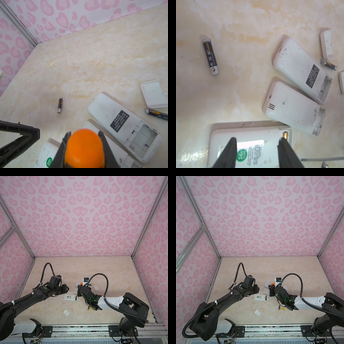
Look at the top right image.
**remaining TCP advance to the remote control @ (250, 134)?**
47 mm

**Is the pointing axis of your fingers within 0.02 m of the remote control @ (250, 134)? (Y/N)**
N

